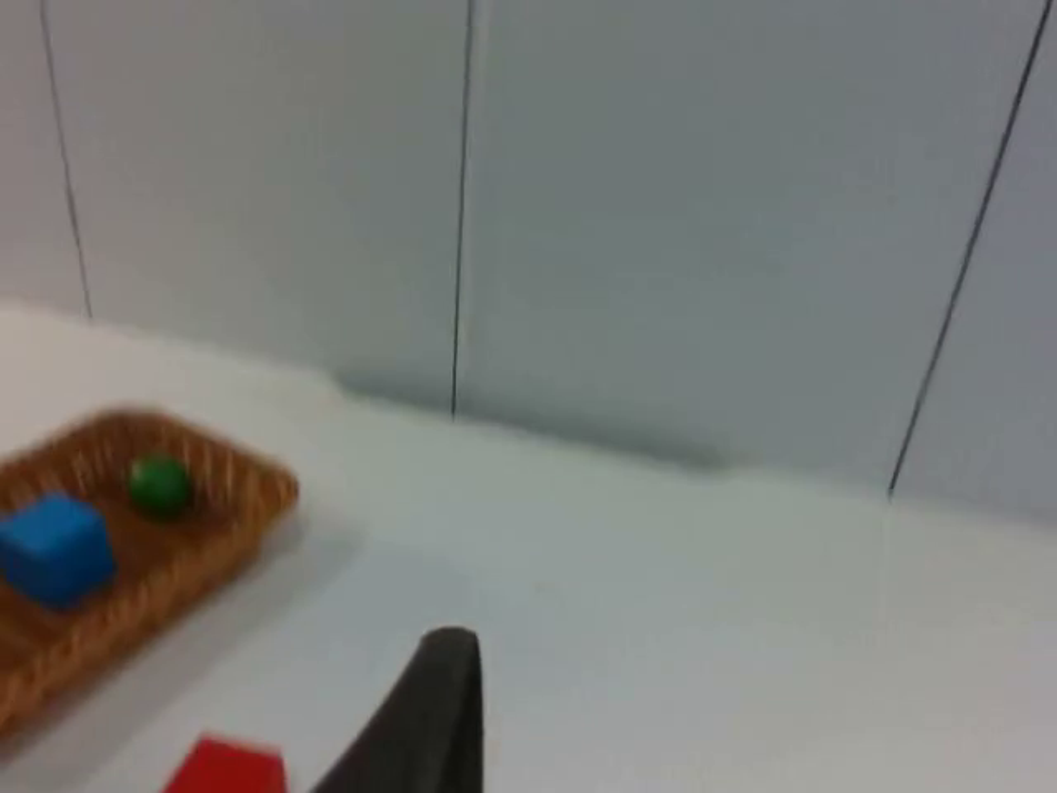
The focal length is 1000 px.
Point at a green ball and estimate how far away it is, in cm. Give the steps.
Location: (159, 479)
Endpoints: (159, 456), (159, 516)
Size in the image = 516 - 456 = 60 px
Actual size ~ 4.4 cm
Depth = focal length * actual size / size in the image = 1000 * 4.4 / 60 = 73.3 cm
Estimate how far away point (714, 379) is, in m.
0.86
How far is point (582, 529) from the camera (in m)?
0.79
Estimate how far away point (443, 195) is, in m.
0.84
